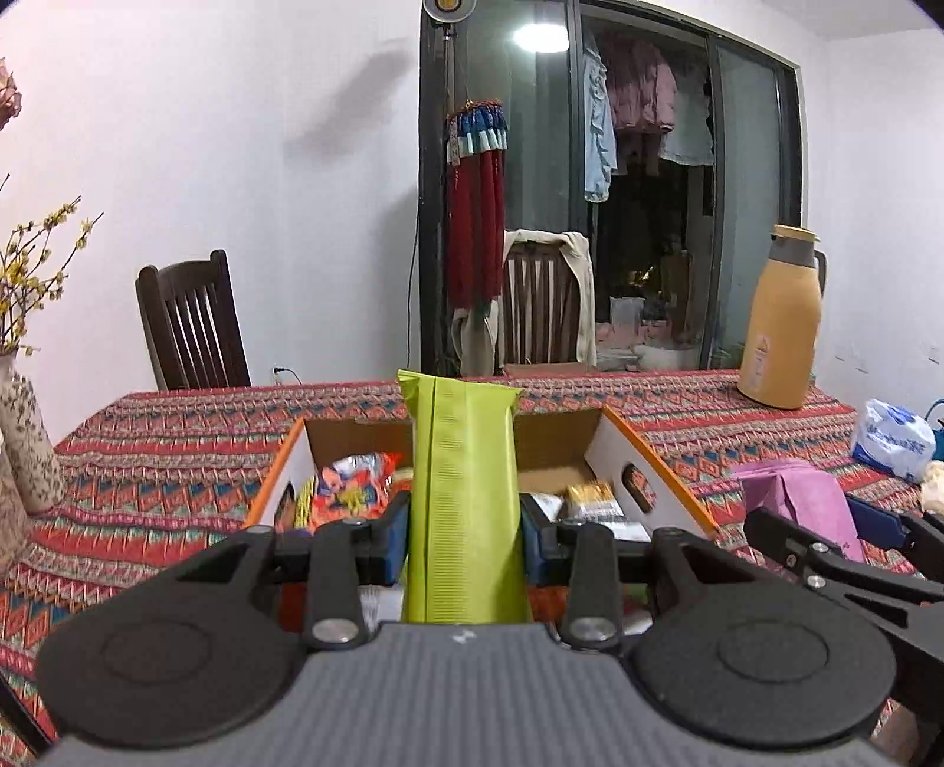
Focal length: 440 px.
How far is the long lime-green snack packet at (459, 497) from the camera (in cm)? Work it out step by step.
Actual span: about 3.4 cm
Endpoints: (411, 498), (519, 496)
Span in the image = sqrt((519 - 411)^2 + (498 - 496)^2) = 108 px
Distance from the camera = focal length * actual span / span in the image = 440 * 3.4 / 108 = 13.9 cm
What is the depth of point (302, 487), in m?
0.397
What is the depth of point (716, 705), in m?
0.038
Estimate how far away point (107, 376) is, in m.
0.610
